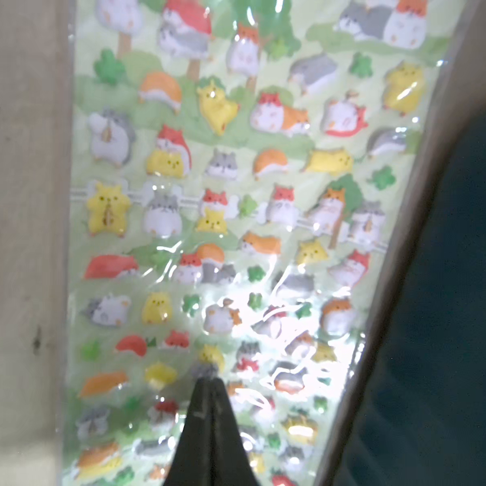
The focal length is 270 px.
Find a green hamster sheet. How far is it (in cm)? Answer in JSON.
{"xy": [249, 115], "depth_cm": 7.6}
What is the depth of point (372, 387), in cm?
11.4
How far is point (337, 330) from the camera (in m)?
0.105
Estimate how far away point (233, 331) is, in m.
0.094
